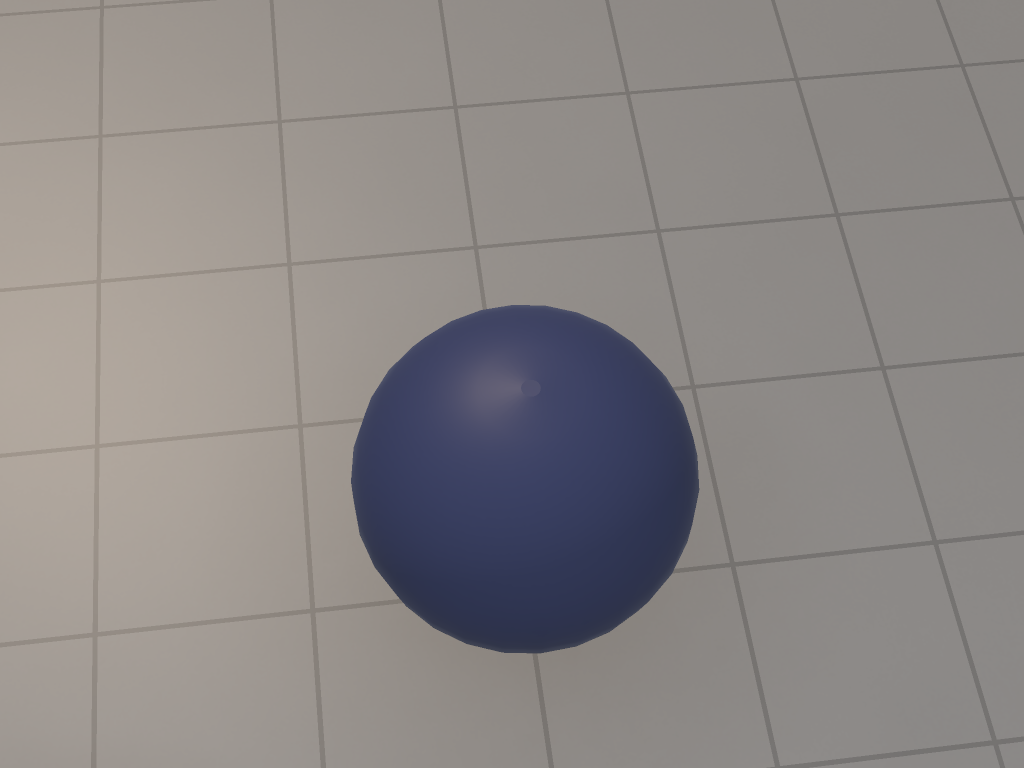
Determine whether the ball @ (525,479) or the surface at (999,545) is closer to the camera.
The ball @ (525,479) is in front.

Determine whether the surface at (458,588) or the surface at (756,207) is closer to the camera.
The surface at (458,588) is in front.

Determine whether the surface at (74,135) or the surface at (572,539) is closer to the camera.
The surface at (572,539) is in front.

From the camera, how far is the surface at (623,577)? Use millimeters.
The surface at (623,577) sits about 234 millimeters away.

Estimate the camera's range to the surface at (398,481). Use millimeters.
It's roughly 234 millimeters from the lens.

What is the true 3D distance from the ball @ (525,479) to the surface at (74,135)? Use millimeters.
I get 153 millimeters.

